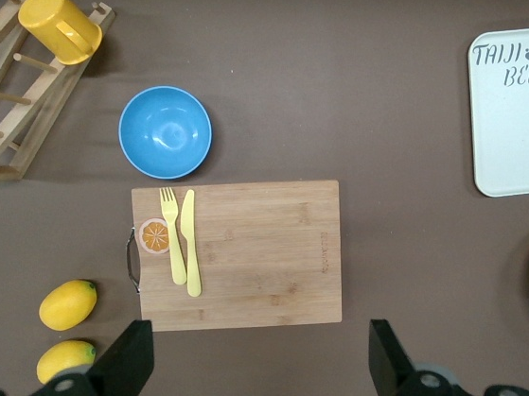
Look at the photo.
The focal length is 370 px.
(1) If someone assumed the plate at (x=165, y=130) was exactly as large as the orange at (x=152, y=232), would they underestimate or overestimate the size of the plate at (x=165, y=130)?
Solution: underestimate
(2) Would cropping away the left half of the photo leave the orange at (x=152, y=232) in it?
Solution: no
